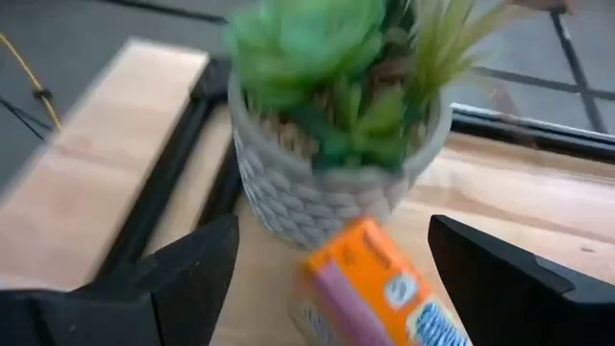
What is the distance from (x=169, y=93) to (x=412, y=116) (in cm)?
25.9

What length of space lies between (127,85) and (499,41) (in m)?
2.245

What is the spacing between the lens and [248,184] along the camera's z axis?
0.675 feet

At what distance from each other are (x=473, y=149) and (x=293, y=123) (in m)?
0.248

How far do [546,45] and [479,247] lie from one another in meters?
2.539

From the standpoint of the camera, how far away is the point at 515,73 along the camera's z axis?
70.56 inches

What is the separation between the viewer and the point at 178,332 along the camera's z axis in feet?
0.220

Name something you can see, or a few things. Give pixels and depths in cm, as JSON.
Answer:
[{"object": "orange box", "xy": [385, 287], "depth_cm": 12.5}]

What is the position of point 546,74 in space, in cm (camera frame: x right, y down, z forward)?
(139.9, -59.7, 181.7)

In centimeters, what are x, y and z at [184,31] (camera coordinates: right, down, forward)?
(-69.1, -79.4, 170.1)

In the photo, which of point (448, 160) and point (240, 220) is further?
point (448, 160)

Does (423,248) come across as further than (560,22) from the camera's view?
No

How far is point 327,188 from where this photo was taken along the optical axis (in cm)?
15.8

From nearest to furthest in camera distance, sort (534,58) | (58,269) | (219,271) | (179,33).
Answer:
1. (219,271)
2. (58,269)
3. (179,33)
4. (534,58)

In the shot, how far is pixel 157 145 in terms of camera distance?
28.7cm

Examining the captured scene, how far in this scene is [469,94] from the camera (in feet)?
5.416

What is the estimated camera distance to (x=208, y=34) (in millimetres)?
1709

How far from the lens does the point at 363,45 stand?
0.145m
